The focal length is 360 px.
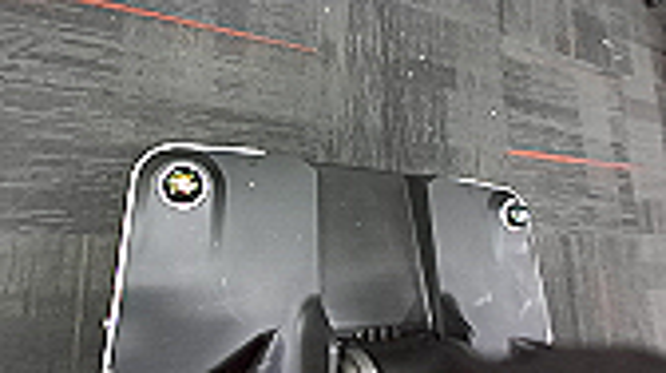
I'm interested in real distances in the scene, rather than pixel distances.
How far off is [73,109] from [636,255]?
1.695 m

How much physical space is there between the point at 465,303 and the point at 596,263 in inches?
35.12

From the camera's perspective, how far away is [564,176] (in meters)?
1.145

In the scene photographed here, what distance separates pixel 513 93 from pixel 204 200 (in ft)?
3.411

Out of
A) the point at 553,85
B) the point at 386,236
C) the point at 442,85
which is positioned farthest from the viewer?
the point at 553,85

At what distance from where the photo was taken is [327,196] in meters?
0.530

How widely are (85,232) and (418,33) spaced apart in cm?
91.5

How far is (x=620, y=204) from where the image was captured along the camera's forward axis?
1.251 m

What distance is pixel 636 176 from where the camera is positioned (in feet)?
4.322

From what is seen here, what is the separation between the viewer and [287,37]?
811 millimetres

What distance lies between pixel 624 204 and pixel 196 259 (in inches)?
58.25

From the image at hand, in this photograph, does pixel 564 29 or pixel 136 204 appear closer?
pixel 136 204

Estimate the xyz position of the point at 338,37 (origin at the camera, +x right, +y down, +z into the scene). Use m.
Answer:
(0.026, -0.389, 0.869)

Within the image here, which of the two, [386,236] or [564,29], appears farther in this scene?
[564,29]

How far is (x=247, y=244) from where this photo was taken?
0.440 meters

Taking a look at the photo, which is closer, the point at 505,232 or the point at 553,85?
the point at 505,232

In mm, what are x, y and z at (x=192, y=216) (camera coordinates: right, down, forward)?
(-162, 24, 422)

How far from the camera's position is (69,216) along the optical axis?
591mm

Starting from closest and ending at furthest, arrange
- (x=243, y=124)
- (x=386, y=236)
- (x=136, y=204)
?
1. (x=136, y=204)
2. (x=386, y=236)
3. (x=243, y=124)

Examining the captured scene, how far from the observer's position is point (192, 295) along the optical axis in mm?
398

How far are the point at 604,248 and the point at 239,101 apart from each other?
1.246 meters

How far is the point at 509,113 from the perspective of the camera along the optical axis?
1.082 meters

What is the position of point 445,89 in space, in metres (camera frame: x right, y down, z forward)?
(0.328, -0.299, 0.990)
